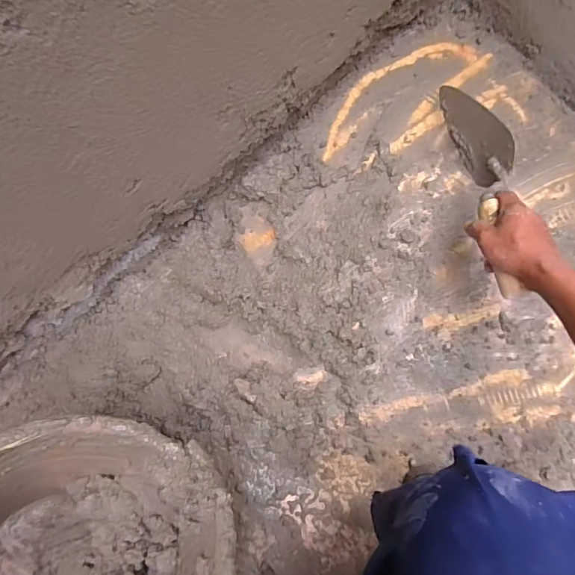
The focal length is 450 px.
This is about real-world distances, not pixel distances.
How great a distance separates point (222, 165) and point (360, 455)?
0.413 metres

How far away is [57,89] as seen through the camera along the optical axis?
32.9 cm

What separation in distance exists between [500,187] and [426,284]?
0.154m

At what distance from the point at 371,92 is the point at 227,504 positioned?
0.583 meters

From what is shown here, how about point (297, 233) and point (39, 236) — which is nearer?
point (39, 236)

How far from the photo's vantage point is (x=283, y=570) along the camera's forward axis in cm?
55.4

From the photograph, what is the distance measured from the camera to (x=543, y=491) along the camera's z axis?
9.22 inches

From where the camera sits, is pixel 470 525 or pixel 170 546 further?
pixel 170 546

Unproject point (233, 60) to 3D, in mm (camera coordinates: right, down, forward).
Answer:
(-53, -224, 444)

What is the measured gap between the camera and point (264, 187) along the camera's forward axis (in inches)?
25.16

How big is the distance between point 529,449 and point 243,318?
1.322ft

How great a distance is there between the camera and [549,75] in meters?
0.658

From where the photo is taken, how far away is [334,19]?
1.684 feet

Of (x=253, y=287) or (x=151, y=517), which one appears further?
(x=253, y=287)

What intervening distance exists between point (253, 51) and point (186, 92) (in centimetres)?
8.7

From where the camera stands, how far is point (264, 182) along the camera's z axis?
2.092ft

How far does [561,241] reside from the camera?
622 mm

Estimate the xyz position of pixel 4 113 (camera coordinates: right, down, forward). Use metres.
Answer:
(-0.197, -0.121, 0.313)

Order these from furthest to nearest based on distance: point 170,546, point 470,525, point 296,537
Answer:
point 296,537 → point 170,546 → point 470,525

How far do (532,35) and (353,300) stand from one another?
456 millimetres

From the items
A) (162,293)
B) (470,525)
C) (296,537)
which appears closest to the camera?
(470,525)

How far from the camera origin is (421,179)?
0.646m

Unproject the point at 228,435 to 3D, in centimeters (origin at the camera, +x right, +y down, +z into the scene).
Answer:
(-7.7, 19.6, 59.4)
